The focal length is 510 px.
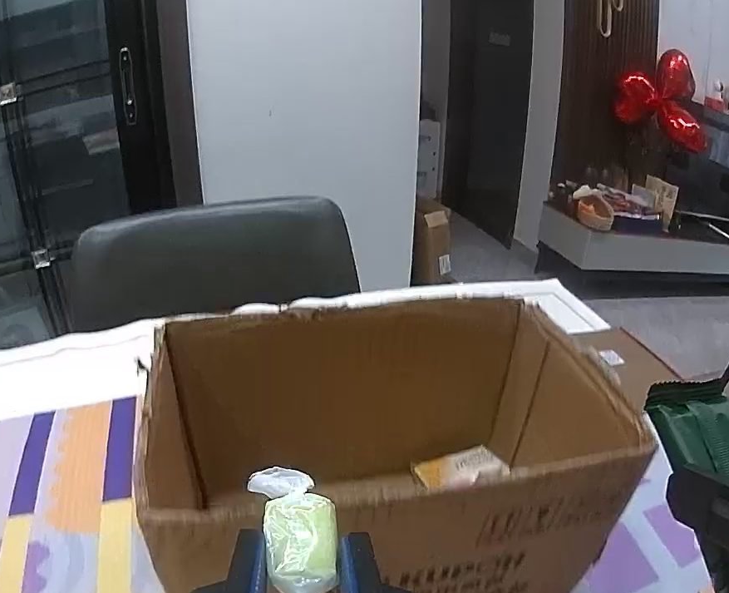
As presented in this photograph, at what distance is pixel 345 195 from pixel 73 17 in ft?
3.004

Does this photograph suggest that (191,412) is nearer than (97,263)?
Yes

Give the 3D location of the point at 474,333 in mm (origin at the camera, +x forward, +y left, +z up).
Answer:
(331, -72, -22)

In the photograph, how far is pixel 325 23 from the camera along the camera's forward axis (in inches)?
46.90

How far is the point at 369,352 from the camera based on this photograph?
1.049 feet

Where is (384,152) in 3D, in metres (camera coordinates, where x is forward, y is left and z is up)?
(1.400, -0.062, 0.407)

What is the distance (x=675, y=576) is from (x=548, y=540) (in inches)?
7.61

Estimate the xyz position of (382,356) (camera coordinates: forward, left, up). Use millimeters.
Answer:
(323, -12, -38)

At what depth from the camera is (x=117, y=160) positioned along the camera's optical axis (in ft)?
4.214

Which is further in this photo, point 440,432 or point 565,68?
point 565,68

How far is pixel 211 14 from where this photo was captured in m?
1.092

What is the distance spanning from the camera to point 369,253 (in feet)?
4.982

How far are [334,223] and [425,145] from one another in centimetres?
312.6

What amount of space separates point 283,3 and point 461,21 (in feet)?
8.238

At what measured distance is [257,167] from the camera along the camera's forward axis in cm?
130.6

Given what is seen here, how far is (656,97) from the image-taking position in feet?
7.352

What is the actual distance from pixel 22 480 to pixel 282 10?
1.194 metres

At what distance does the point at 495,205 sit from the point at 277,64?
220.3cm

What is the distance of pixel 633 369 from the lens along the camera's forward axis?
54.5cm

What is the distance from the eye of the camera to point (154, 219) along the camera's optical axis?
62.9 centimetres

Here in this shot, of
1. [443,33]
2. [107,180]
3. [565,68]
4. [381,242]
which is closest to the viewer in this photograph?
[107,180]

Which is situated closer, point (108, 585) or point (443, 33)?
point (108, 585)

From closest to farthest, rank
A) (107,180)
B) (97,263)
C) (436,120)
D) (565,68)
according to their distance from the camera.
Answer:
(97,263), (107,180), (565,68), (436,120)
